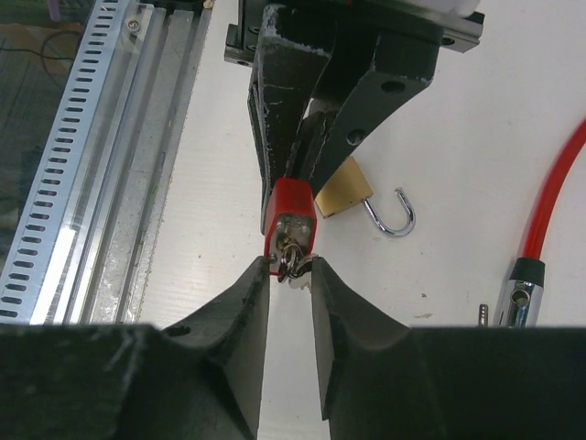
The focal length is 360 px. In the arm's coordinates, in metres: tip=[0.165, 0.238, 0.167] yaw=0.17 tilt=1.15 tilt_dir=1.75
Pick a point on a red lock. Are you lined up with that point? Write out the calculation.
Red lock: at (291, 219)
Going straight down, the gripper lands at: (290, 264)
Error right in the picture ≈ 0.001 m
Error up in the picture ≈ 0.016 m
Picture right, in the arm's axes = (cos(yaw), sin(yaw)) = (cos(0.17), sin(0.17)) = (0.986, 0.169)
Picture up, in the arm's axes = (-sin(yaw), cos(yaw)) = (-0.169, 0.986)
Move = error right * picture right + error up * picture up = 0.001 * (0.986, 0.169) + 0.016 * (-0.169, 0.986) = (-0.002, 0.016) m
New position = tip + move = (0.165, 0.238) + (-0.002, 0.016) = (0.163, 0.254) m
Length of the move = sqrt((-0.002)^2 + 0.016^2) = 0.016 m
Lined up (within 0.02 m)? 0.016 < 0.02, so yes
